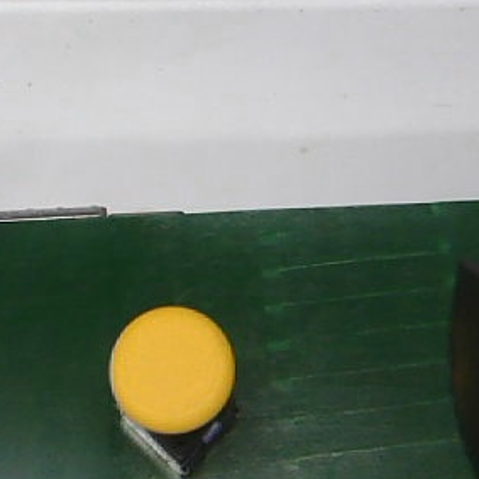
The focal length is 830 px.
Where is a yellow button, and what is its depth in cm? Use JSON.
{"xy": [173, 361], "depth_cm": 27.4}
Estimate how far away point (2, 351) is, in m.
0.326
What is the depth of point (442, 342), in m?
0.325
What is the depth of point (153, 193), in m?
0.434
